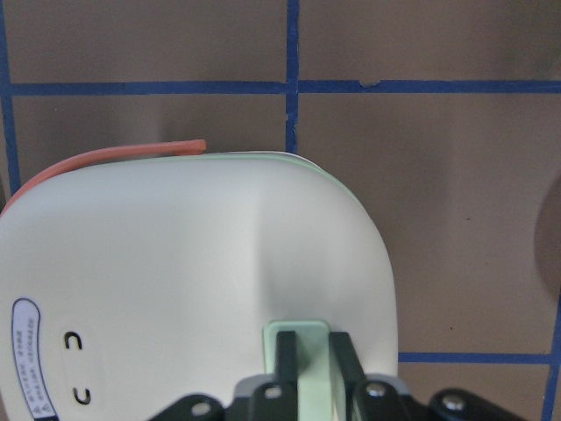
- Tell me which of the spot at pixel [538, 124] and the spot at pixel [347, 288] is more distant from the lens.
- The spot at pixel [538, 124] lies farther out.
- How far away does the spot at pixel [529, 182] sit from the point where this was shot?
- Maybe 342 mm.
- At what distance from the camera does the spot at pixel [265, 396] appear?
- Roughly 112 mm.
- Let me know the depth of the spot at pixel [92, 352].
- The depth is 179 mm.
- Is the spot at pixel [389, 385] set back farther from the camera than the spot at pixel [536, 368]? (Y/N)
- N
